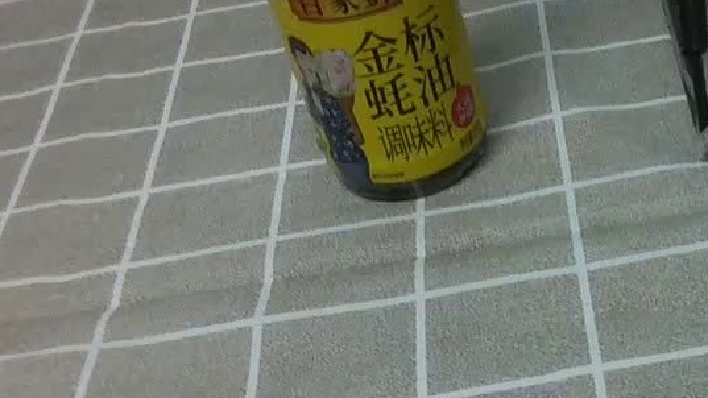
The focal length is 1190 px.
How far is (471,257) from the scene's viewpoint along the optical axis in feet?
1.170

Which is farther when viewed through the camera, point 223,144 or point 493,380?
point 223,144

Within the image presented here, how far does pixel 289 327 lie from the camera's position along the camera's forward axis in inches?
13.88

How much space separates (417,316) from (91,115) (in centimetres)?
18.9

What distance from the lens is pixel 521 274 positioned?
344 millimetres

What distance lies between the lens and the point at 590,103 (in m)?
0.403

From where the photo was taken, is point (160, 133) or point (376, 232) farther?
point (160, 133)

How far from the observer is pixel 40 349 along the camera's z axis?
37.4 cm

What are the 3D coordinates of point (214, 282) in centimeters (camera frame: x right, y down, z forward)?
(-4.2, 2.6, 37.8)

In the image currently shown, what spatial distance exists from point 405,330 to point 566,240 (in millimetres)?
56

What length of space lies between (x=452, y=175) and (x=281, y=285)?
6.5 centimetres

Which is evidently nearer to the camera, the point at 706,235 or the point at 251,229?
the point at 706,235

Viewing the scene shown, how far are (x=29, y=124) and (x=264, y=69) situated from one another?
91mm

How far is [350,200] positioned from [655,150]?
100 mm

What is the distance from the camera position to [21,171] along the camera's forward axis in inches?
17.98

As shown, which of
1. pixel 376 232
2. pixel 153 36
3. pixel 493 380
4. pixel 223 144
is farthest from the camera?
pixel 153 36

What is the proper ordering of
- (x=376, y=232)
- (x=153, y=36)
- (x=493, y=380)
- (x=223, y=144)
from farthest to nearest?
1. (x=153, y=36)
2. (x=223, y=144)
3. (x=376, y=232)
4. (x=493, y=380)

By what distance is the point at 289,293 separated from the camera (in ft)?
1.199

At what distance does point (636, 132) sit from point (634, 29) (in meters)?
0.064

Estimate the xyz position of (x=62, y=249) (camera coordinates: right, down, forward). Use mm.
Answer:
(-94, 17, 412)

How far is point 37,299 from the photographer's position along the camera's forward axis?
1.293 ft

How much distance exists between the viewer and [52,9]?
554mm

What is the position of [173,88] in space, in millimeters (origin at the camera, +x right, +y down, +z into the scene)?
(-68, -42, 477)
